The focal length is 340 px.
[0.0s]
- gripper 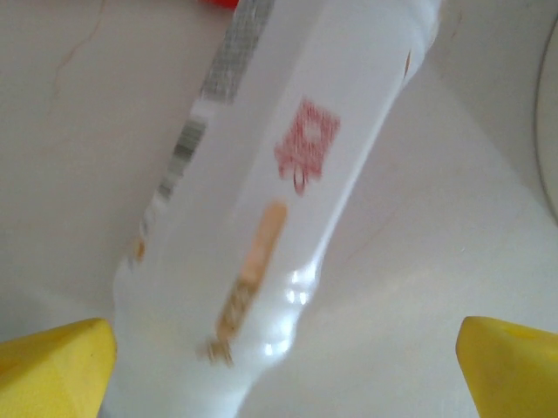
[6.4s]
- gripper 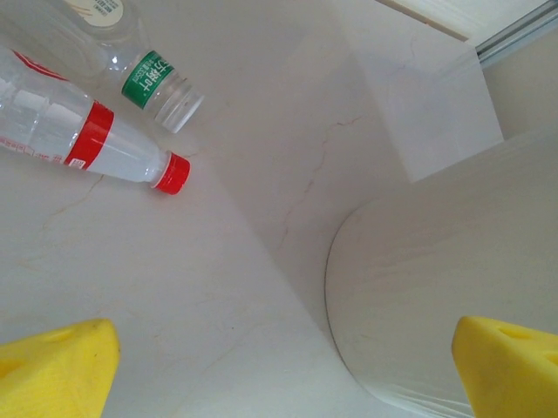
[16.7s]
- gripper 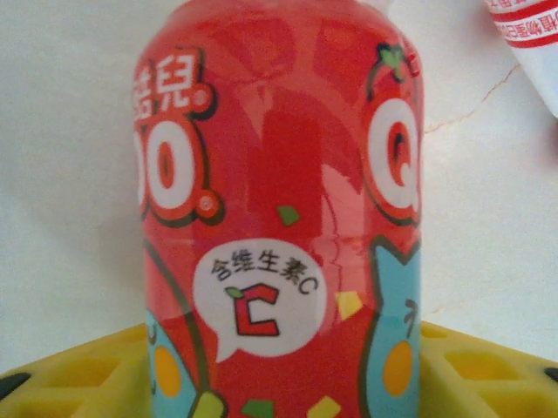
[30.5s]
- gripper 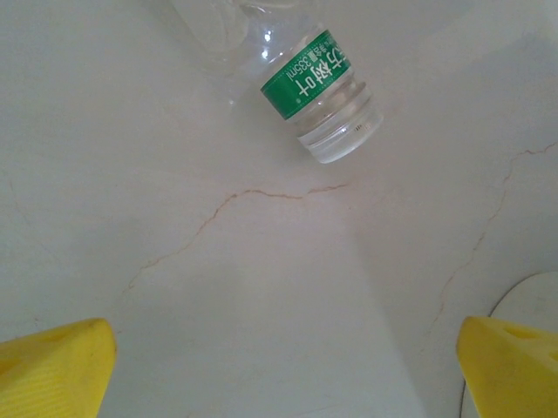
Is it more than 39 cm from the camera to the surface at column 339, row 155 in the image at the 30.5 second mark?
No
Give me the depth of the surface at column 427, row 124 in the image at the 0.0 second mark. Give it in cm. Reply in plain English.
The camera sees the surface at column 427, row 124 in the image at the 0.0 second mark at a depth of 17.4 cm.
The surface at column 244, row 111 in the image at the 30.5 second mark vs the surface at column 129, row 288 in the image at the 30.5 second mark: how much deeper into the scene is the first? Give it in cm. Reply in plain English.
The surface at column 244, row 111 in the image at the 30.5 second mark is more remote from the camera than the surface at column 129, row 288 in the image at the 30.5 second mark by 3.0 cm.
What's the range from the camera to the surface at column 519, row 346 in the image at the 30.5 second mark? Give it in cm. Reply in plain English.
From where the picture was taken, the surface at column 519, row 346 in the image at the 30.5 second mark is about 7.2 cm away.
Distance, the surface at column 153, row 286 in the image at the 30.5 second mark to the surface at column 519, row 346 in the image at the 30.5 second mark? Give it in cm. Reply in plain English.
The vector from the surface at column 153, row 286 in the image at the 30.5 second mark to the surface at column 519, row 346 in the image at the 30.5 second mark has a length of 13.4 cm.
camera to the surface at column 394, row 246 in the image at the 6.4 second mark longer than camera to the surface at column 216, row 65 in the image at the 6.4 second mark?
No
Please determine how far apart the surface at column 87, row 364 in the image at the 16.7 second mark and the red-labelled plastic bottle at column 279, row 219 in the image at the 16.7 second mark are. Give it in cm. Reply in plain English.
Straight-line distance, the surface at column 87, row 364 in the image at the 16.7 second mark to the red-labelled plastic bottle at column 279, row 219 in the image at the 16.7 second mark: 5.5 cm.
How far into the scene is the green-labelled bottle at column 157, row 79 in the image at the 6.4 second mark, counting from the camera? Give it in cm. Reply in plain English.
The depth of the green-labelled bottle at column 157, row 79 in the image at the 6.4 second mark is 24.2 cm.
